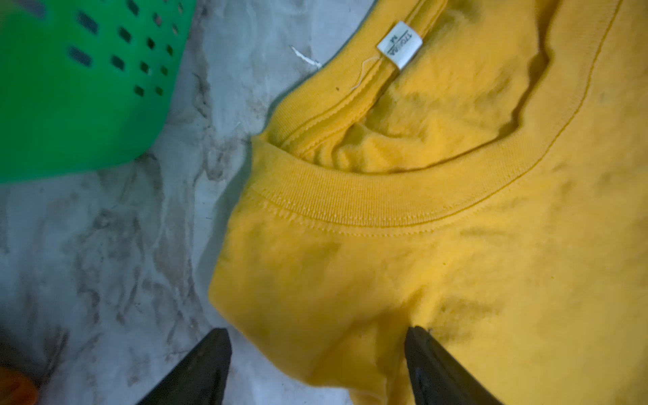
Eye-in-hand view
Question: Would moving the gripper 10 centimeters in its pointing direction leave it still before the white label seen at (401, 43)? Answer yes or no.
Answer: no

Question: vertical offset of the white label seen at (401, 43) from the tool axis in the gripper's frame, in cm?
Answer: up 10.4

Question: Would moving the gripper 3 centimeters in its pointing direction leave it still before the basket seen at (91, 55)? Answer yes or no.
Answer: no

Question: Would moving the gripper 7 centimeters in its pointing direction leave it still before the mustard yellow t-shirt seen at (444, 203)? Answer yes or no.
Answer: no

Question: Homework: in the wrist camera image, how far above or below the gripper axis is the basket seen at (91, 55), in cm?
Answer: up 9.5

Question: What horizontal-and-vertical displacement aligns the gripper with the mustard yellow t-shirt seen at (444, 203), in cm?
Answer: right 5.4, then up 4.5

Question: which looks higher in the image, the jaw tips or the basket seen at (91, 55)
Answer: the basket seen at (91, 55)

